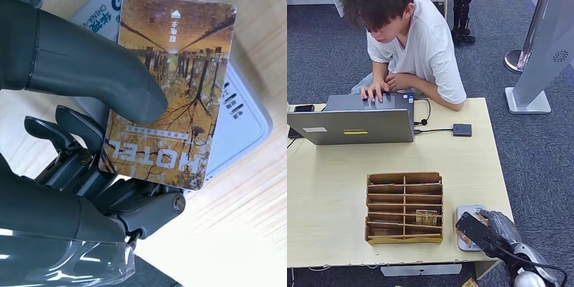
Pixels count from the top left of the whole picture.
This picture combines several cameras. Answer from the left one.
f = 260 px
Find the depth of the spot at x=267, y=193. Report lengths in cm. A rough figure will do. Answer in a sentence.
The distance between the lens and the spot at x=267, y=193 is 21 centimetres.
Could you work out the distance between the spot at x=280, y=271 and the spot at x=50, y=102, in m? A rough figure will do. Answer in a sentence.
The direct distance between the spot at x=280, y=271 and the spot at x=50, y=102 works out to 0.27 metres.
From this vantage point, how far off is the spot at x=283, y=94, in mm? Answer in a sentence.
In this image, the depth of the spot at x=283, y=94 is roughly 170 millimetres.
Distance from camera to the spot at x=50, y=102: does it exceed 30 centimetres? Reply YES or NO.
NO
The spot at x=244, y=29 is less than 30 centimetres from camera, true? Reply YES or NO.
YES
